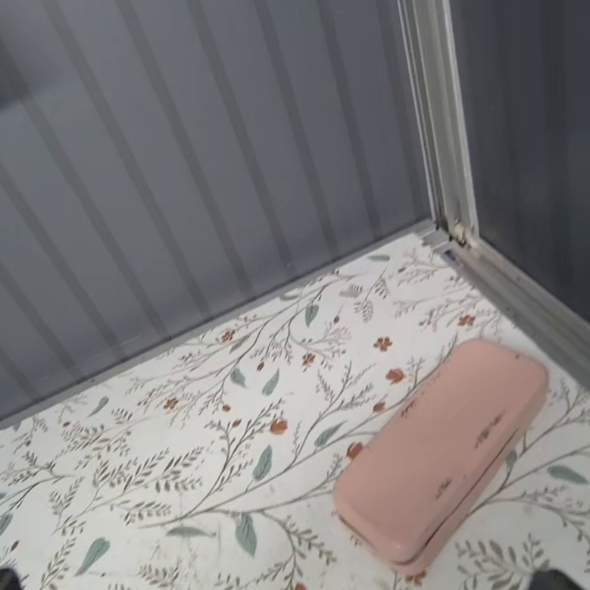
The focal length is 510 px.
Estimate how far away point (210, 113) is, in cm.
49.6
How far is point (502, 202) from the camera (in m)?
0.51
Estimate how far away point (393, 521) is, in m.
0.30
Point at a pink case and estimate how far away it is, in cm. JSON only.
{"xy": [408, 490], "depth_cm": 31.6}
